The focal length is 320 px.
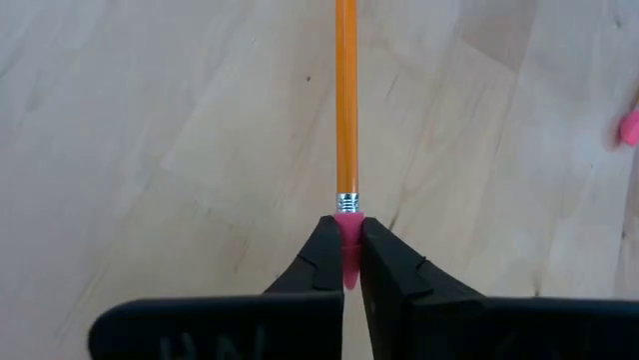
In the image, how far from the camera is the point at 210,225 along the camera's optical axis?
12.6cm

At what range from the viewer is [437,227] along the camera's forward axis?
0.154m

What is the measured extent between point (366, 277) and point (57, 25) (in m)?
0.148

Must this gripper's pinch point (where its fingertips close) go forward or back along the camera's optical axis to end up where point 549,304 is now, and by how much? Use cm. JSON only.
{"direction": "back", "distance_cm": 7.4}

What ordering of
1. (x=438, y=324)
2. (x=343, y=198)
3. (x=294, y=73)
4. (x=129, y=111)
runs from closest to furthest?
(x=438, y=324)
(x=343, y=198)
(x=129, y=111)
(x=294, y=73)

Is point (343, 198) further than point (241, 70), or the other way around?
point (241, 70)

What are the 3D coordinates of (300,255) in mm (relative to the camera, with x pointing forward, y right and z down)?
(79, -5, 17)

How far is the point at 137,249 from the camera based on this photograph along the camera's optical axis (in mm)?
117

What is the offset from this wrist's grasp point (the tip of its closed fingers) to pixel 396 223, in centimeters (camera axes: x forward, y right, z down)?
(3.9, 2.4, -0.1)

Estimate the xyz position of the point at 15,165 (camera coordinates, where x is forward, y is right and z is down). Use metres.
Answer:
(0.112, -0.107, -0.006)

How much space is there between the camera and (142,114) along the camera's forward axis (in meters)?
0.127

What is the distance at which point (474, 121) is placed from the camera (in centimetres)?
17.2

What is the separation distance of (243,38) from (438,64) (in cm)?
10.2

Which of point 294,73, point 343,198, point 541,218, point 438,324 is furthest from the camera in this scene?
point 541,218

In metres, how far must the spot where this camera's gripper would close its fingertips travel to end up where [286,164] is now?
0.048

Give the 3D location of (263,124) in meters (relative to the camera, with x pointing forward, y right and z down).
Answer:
(0.139, -0.026, -0.025)

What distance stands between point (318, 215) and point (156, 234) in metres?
0.063

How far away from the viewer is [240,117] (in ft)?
0.450

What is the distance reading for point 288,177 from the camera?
13.8 centimetres

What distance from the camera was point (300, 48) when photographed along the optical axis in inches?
5.96

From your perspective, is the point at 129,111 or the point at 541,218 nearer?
the point at 129,111

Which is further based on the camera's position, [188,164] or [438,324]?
[188,164]

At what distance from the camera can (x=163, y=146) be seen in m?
0.127

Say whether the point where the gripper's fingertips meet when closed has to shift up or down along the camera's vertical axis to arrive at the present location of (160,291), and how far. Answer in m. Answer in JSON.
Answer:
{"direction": "down", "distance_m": 0.020}

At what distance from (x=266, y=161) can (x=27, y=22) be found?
0.103 metres

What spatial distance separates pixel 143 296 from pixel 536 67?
23.6cm

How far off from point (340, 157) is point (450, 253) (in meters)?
0.084
